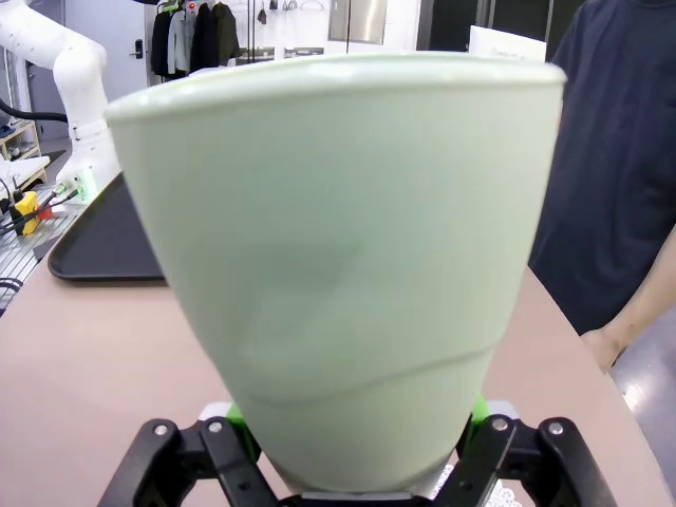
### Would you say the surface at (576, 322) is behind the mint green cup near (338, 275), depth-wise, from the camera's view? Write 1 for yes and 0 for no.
1

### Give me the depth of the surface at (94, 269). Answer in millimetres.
359 millimetres

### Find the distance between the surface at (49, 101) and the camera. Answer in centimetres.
318.6 centimetres

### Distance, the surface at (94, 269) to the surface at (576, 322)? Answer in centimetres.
68.1 centimetres

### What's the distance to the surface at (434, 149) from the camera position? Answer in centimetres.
4.3 centimetres

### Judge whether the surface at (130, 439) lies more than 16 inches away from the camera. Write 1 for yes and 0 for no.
0

